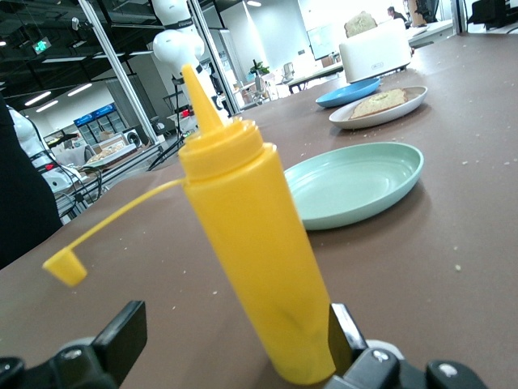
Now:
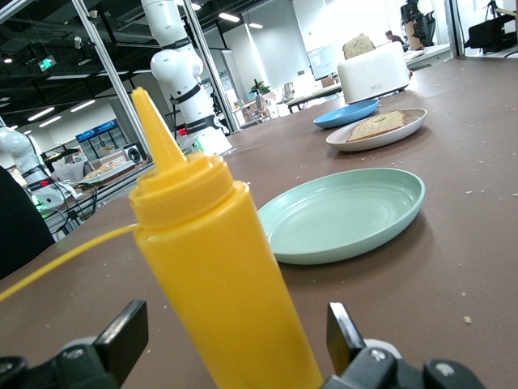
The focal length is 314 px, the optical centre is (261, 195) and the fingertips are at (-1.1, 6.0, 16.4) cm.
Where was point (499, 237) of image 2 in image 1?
[490, 200]
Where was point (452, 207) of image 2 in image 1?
[448, 176]
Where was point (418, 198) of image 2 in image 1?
[416, 168]
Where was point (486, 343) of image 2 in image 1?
[472, 285]
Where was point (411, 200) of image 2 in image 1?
[411, 171]
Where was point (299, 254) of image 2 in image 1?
[309, 219]
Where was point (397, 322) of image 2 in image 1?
[397, 273]
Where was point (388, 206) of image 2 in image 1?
[389, 177]
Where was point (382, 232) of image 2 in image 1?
[383, 199]
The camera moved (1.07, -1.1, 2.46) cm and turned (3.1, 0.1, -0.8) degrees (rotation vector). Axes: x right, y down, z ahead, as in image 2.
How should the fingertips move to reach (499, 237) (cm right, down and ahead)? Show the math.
Same point in image 1: (490, 200)
Lens distortion: small
Without the rotation = (490, 200) rotated by (-3.1, -0.1, 0.8) degrees = (490, 220)
Shift in y = 220 − 237 = -17 px
Pixels from centre = 220 − 195 = 25 px
Depth = (focal length × move down − pixels from centre × move ahead) / shift = (314 × (-1.1) − 25 × 2.46) / (-17) = (-345.4 − 61.5) / (-17) = -406.9 / (-17) = 23.9 cm
Right of the camera ≈ 18.4 cm
Down from the camera ≈ 3.2 cm
From the fingertips = (right, down, depth) − fingertips = (18.4, 3.2, 23.9) − (-1.1, 6.0, 16.4) = (19.5, -2.8, 7.5) cm
If I closed now, would that point be between the fingertips? no
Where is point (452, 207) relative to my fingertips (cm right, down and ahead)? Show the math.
Same point in image 1: (448, 176)
Lens distortion: small
Without the rotation = (448, 176) rotated by (-3.1, -0.1, 0.8) degrees = (447, 196)
Shift in y = 196 − 207 = -11 px
Pixels from centre = 196 − 195 = 1 px
Depth = (focal length × move down − pixels from centre × move ahead) / shift = (314 × (-1.1) − 1 × 2.46) / (-11) = (-345.4 − 2.46) / (-11) = -347.86 / (-11) = 31.6 cm
Right of the camera ≈ 19.4 cm
Down from the camera ≈ 1.1 cm
From the fingertips = (right, down, depth) − fingertips = (19.4, 1.1, 31.6) − (-1.1, 6.0, 16.4) = (20.5, -4.9, 15.2) cm
If I closed now, would that point be between the fingertips? no
